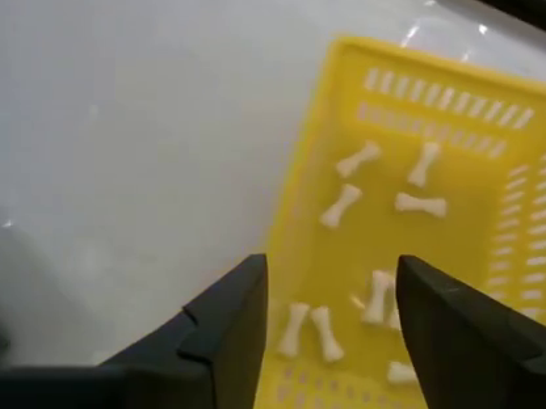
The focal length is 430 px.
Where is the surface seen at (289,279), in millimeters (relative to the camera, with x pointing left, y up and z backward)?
(-8, -35, -197)

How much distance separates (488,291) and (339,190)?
0.282 feet

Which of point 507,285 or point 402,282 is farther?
point 507,285

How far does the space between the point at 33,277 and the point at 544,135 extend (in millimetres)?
255

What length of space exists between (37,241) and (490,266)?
228 millimetres

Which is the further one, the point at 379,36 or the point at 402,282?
the point at 379,36

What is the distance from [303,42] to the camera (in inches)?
9.77

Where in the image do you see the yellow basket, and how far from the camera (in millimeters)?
[449,223], 208 millimeters

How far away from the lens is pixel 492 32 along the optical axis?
241 mm

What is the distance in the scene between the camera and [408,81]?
186 millimetres

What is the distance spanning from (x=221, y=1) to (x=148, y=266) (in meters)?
0.16

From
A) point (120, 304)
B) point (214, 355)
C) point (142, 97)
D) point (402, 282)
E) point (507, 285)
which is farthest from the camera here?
point (142, 97)

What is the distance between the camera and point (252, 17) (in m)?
0.26

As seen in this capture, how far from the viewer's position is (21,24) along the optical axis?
264 mm

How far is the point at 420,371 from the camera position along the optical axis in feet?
0.30

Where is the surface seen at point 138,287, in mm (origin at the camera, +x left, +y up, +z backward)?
(67, -42, -217)

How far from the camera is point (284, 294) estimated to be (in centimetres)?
19.6

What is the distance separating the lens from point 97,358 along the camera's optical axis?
0.688 ft
